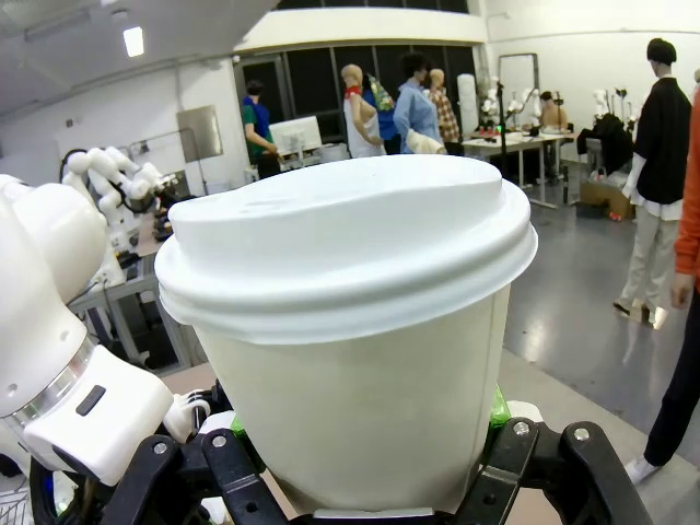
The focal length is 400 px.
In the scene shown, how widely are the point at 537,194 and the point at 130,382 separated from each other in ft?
17.759

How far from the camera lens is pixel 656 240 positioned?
194.8 centimetres

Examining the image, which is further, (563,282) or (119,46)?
(119,46)

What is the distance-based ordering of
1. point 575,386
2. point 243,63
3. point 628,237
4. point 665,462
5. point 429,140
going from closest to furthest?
point 665,462 < point 575,386 < point 429,140 < point 628,237 < point 243,63

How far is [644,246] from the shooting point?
1995mm

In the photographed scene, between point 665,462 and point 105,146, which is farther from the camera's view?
point 105,146

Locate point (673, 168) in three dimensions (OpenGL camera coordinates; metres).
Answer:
(1.788, 0.574, -1.632)

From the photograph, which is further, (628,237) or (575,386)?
(628,237)

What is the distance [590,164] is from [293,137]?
359.8cm

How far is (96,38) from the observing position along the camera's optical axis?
2874 mm

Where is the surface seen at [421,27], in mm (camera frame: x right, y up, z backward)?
(1343, 4616, -6465)

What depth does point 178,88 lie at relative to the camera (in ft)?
17.563

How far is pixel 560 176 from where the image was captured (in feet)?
16.887

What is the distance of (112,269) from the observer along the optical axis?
1.886 metres

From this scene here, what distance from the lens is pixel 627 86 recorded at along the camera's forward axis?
469.1 cm

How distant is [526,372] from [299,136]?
4.011 m

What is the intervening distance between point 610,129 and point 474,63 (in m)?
4.673

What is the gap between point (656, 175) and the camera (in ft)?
5.622

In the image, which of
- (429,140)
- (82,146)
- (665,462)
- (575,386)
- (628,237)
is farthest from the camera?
(82,146)

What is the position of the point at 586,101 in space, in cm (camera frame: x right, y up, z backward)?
(400.0, 290.1, -547.9)

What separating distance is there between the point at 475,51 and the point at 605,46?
9.663 ft

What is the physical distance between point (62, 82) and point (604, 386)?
643.6 cm

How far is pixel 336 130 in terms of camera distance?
21.934 feet
